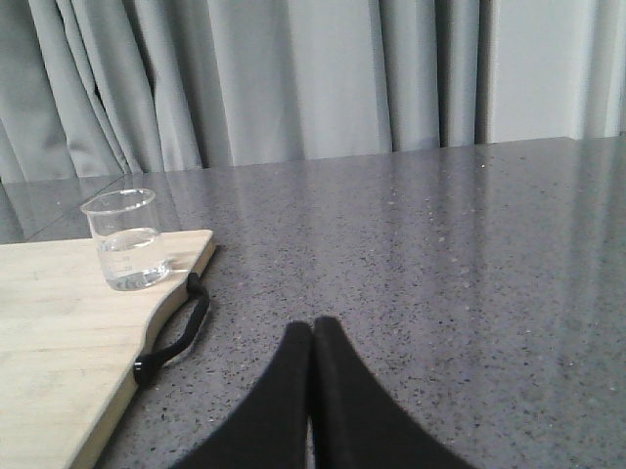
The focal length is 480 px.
The surface at (3,125) appears at a camera distance of 73.1 centimeters.
The camera's distance to the surface at (236,99) comes out to 70.4 centimeters.
In the depth comparison of the surface at (533,446) and the surface at (86,45), the closer one is the surface at (533,446).
Of the surface at (601,318) and the surface at (457,434), the one with the larger depth is the surface at (601,318).
The range from the camera to the surface at (447,325) is 29.2 centimeters.
